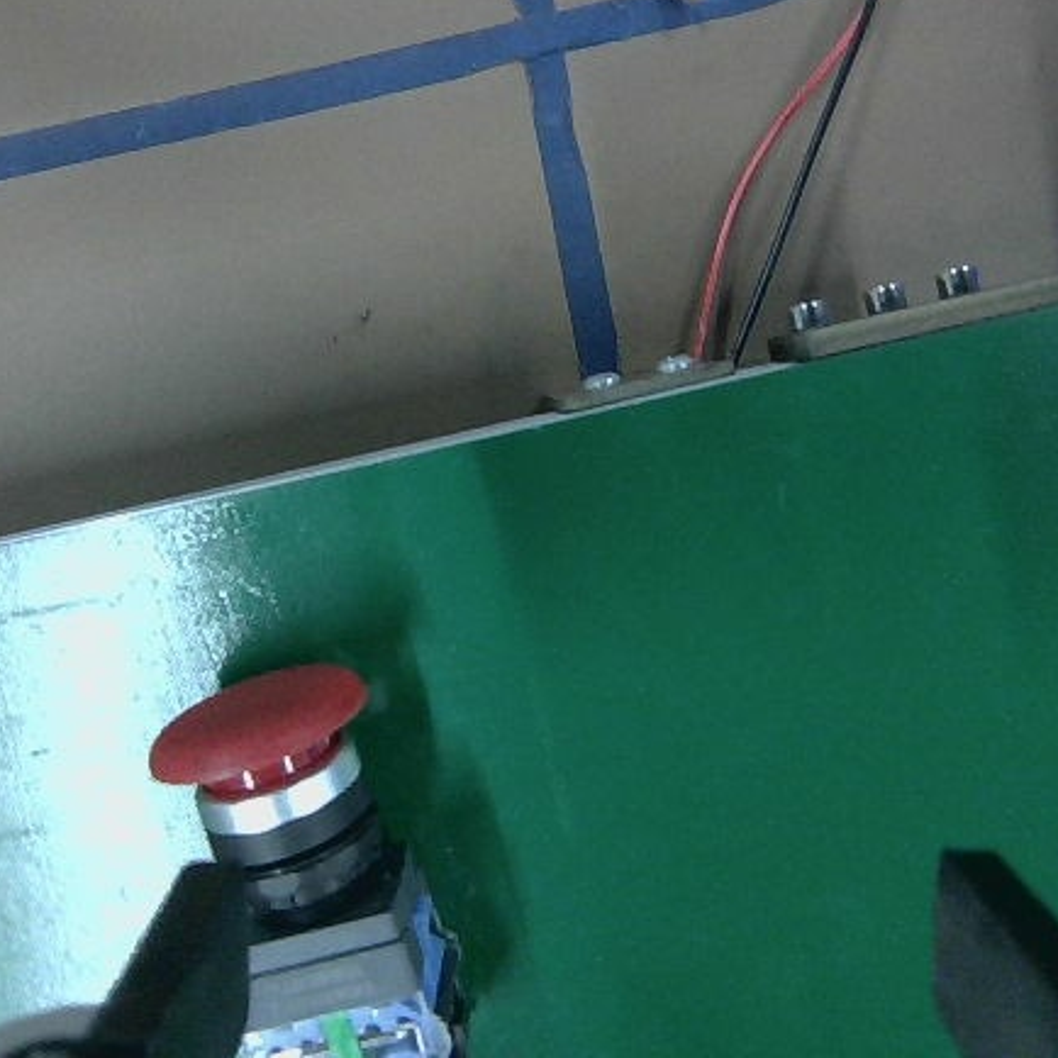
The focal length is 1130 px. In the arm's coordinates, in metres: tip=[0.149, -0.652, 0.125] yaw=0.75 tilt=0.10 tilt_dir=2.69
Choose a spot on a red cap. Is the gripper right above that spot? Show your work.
Red cap: at (269, 730)
Where the gripper would land: (573, 765)
Offset right in the image ≈ -0.054 m
Offset up in the image ≈ 0.013 m
Image right, in the arm's axes = (cos(yaw), sin(yaw)) = (cos(0.75), sin(0.75)) = (0.732, 0.682)
Image up, in the arm's axes = (-sin(yaw), cos(yaw)) = (-0.682, 0.732)
Move = offset right × image right + offset up × image up = -0.054 × (0.732, 0.682) + 0.013 × (-0.682, 0.732) = (-0.048, -0.027) m
New position = tip + move = (0.149, -0.652) + (-0.048, -0.027) = (0.101, -0.679) m
Distance to move = √((-0.048)² + (-0.027)²) = 0.055 m
Lined up (within 0.02 m)? 0.055 ≥ 0.02, so no
